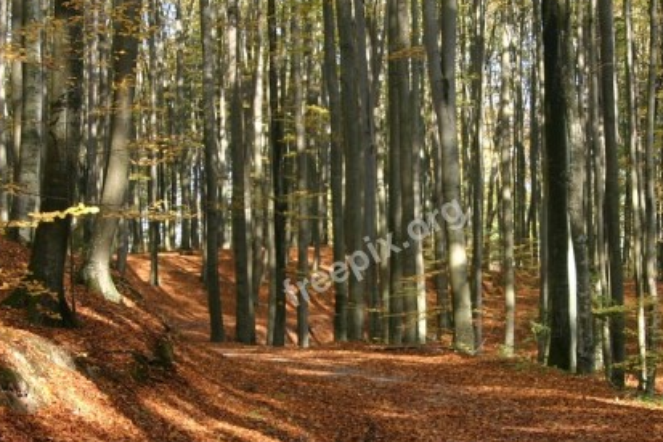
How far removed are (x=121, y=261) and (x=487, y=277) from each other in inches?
677

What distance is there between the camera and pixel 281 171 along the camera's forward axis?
22453 millimetres

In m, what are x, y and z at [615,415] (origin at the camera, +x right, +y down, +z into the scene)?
(3.38, 2.30, 10.46)

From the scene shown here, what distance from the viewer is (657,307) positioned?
1653cm

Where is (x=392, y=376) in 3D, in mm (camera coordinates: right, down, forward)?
(1016, 2596, 15024)

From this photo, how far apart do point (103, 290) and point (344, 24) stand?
30.9ft

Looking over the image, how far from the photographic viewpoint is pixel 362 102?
67.9 ft

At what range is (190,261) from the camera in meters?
41.0

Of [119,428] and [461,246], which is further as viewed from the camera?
[461,246]

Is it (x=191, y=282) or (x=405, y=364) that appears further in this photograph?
(x=191, y=282)

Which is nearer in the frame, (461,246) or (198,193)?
(461,246)

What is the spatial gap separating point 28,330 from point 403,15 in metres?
12.8

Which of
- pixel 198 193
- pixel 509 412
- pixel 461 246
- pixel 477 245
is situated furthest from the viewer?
pixel 198 193

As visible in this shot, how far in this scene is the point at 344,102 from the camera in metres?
20.3

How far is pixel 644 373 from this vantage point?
57.4ft

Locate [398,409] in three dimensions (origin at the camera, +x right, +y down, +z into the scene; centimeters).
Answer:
(89, 249, 1193)

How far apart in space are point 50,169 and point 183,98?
29.0 m

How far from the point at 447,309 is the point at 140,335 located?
14614 mm

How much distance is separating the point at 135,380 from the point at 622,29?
21.5 metres

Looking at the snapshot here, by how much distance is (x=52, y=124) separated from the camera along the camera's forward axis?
34.3 ft

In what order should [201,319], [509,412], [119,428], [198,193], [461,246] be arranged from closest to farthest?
[119,428], [509,412], [461,246], [201,319], [198,193]

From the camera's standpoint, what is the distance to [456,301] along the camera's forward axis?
17488mm

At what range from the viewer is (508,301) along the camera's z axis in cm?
2254
